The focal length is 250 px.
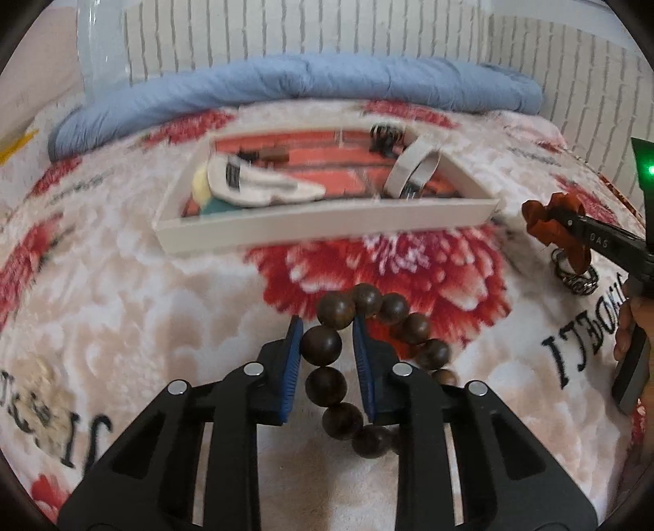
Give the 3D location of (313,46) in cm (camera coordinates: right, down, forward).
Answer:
(-5.7, -92.6, 80.1)

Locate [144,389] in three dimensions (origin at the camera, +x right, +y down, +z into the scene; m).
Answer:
(-0.115, 0.082, 0.113)

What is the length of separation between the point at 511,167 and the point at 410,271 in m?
0.39

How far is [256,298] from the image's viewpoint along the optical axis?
169 millimetres

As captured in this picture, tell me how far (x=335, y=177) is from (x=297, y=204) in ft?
0.23

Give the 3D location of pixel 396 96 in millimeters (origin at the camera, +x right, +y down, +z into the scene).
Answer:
(216, -505, 641)

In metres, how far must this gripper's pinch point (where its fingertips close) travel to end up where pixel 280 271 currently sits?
0.07

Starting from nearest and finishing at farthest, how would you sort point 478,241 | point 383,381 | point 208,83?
point 383,381 < point 478,241 < point 208,83

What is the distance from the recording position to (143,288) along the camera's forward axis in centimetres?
16.5

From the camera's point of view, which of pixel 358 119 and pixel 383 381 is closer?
pixel 383 381

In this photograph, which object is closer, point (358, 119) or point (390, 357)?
point (390, 357)

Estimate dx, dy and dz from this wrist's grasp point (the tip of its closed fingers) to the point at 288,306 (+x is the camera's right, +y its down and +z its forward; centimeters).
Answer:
(-2.5, -0.3, 3.6)

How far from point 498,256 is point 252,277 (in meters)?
0.23

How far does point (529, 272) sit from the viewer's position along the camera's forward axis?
19.6cm

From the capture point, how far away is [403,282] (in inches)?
7.28

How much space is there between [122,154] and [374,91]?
2.341 feet

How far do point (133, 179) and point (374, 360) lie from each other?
429 mm

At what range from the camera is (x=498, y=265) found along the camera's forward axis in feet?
0.67

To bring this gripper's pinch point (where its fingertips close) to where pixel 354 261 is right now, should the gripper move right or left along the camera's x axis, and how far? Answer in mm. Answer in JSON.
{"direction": "right", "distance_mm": 22}

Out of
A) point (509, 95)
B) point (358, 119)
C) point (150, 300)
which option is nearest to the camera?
point (150, 300)

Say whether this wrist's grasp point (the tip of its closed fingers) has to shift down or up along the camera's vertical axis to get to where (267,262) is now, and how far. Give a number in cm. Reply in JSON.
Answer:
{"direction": "up", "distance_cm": 3.3}

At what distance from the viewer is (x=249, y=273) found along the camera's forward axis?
0.18 metres

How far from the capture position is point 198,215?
0.23 metres

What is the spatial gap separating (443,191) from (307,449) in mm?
295

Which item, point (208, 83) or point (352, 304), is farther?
point (208, 83)

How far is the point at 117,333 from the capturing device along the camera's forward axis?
135mm

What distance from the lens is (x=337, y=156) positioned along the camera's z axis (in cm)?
32.9
